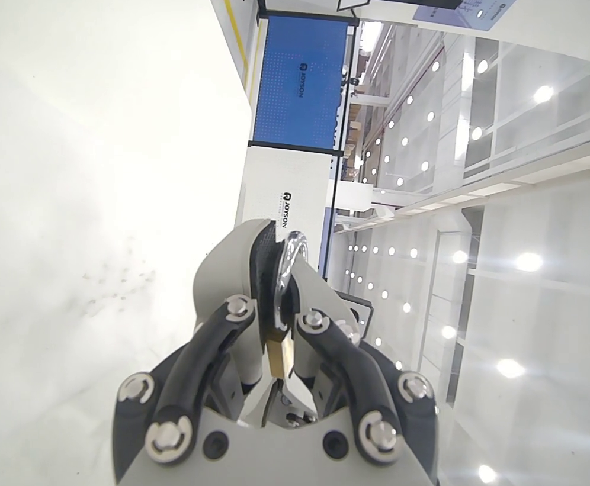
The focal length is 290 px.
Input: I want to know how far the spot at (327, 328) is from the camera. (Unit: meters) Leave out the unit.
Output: 0.1
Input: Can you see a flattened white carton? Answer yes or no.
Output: No.
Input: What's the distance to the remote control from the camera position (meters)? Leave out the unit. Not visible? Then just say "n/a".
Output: n/a
